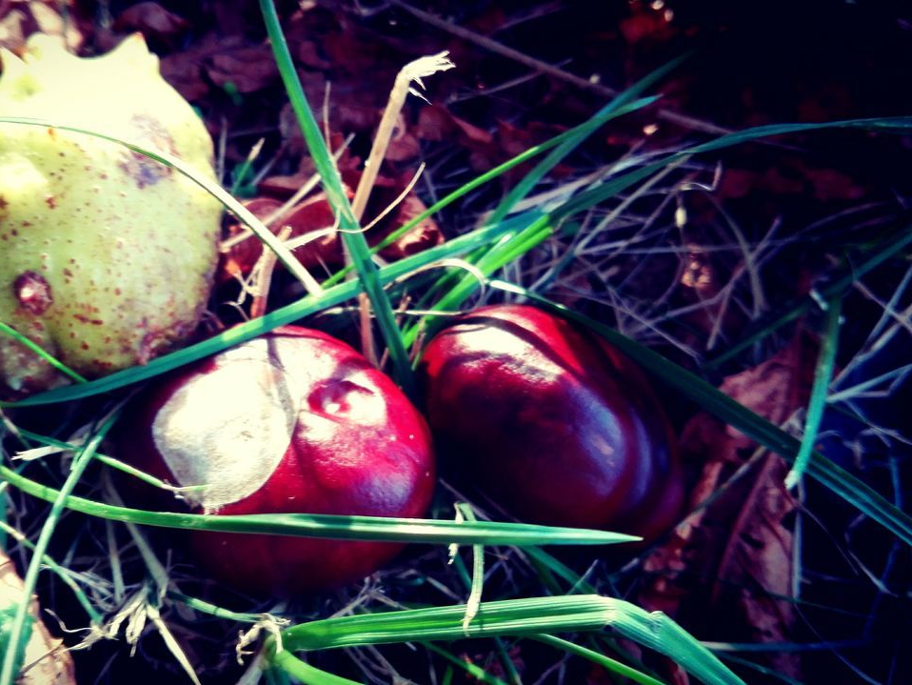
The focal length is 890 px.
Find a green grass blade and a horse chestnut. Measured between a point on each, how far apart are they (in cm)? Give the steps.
Green grass blade: pixel (330, 526), depth ≈ 8.6 cm
Horse chestnut: pixel (287, 453), depth ≈ 9.3 cm
Offset in the image plane ≈ 0.8 cm
Depth offset = 9.3 - 8.6 = 0.7 cm
Straight-line distance = √(offset in the image plane² + depth offset²) = √(0.8² + 0.7²) = 1.1 cm
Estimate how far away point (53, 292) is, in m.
0.095
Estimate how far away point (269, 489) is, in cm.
9.2
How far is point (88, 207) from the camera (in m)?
0.095
